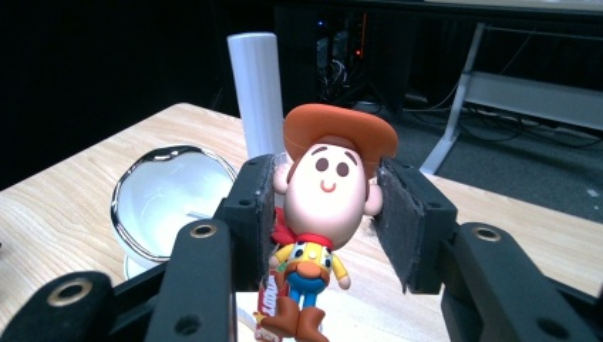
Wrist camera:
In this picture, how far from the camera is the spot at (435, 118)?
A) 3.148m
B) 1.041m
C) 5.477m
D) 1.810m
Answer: D)
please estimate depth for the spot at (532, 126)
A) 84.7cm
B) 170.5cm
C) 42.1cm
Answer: B)
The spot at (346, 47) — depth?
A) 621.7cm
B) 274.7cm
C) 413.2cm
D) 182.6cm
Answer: D)
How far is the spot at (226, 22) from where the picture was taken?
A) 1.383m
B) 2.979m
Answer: A)
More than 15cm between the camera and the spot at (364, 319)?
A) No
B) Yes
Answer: B)
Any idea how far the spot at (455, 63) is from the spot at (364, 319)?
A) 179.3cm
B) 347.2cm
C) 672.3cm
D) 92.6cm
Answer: A)
